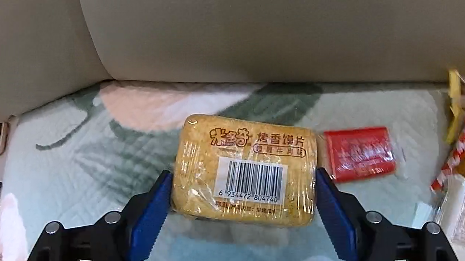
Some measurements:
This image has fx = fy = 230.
**Question:** Ignore everything else; how wide is the yellow snack pack seen at x=238, y=170, in metres? Number only.
**Answer:** 0.067

